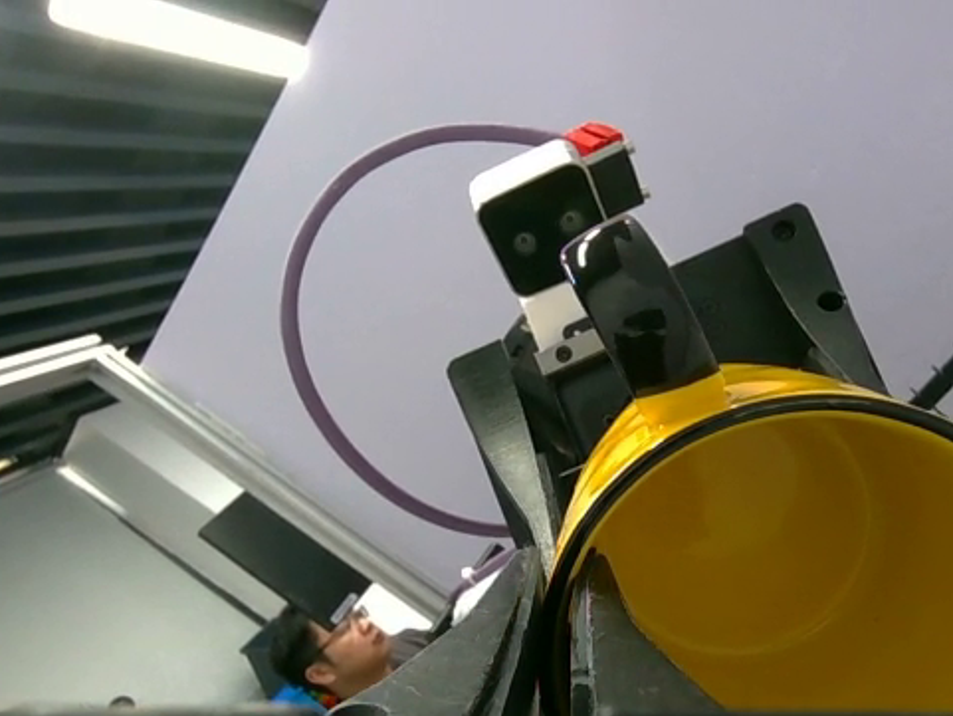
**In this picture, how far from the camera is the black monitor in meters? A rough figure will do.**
0.98 m

